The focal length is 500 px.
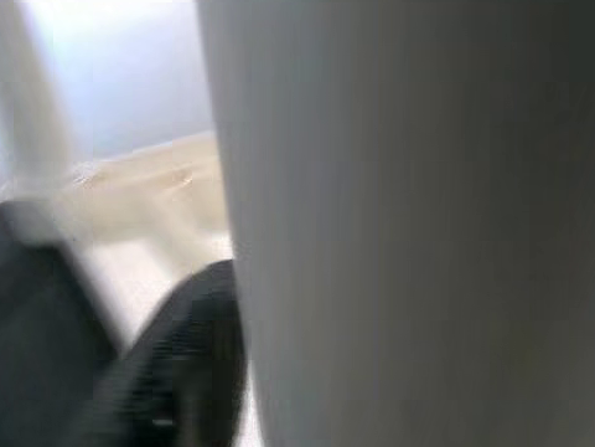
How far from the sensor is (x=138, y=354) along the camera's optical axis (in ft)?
0.223

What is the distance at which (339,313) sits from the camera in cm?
6.3

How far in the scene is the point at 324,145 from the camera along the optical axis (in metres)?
0.056

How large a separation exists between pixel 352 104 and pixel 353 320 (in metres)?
0.026

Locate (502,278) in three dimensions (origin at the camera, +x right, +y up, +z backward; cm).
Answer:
(2.3, -0.6, -5.5)

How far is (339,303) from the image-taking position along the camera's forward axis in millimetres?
62

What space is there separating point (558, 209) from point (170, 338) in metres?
0.051

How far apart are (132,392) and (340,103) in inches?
1.67

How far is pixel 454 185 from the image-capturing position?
5.2 cm

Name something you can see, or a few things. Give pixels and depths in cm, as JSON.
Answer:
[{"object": "leg", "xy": [455, 221], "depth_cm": 5.3}]

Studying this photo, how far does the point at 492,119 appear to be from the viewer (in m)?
0.050

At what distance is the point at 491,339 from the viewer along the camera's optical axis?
0.058 meters

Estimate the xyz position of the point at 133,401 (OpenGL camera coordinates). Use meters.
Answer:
(-0.020, -0.021, -0.062)

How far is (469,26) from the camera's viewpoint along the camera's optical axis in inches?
1.91

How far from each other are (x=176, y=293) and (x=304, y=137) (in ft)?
0.120
